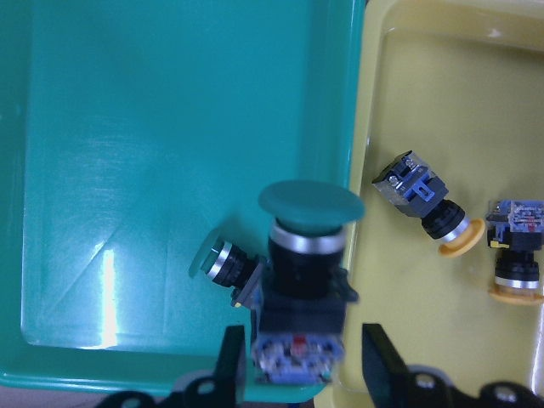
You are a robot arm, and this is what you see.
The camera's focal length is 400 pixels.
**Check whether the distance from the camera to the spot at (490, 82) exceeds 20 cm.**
Yes

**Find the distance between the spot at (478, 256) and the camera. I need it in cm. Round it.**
32 cm

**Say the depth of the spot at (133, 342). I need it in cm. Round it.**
29 cm

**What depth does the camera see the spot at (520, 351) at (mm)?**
325 mm

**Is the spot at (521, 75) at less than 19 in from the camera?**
Yes

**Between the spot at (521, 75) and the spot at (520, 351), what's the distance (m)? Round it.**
0.22 m

